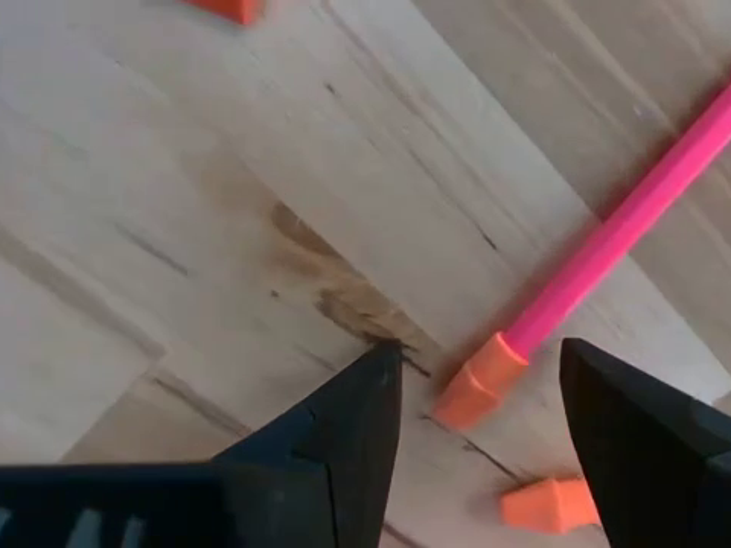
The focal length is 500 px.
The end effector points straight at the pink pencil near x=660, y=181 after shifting 0.03 m right and 0.04 m up.
